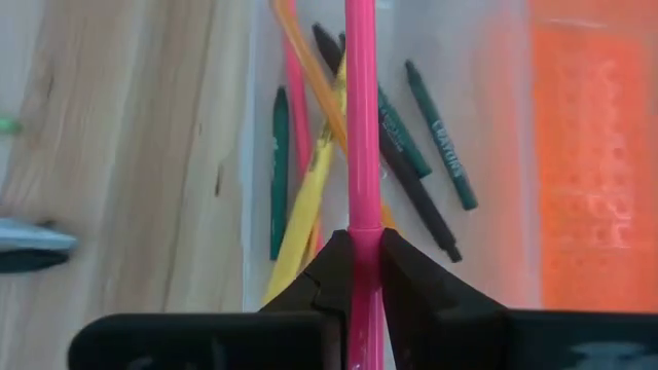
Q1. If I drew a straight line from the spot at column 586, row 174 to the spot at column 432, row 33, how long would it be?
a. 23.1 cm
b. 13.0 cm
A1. b.

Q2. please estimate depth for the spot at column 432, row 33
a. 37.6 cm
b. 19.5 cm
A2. b.

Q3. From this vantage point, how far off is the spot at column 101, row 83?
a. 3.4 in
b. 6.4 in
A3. b.

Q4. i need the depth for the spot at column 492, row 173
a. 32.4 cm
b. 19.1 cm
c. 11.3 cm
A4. b.

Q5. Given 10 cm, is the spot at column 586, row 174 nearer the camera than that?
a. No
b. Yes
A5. a.

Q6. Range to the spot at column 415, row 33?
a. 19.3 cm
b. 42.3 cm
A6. a.

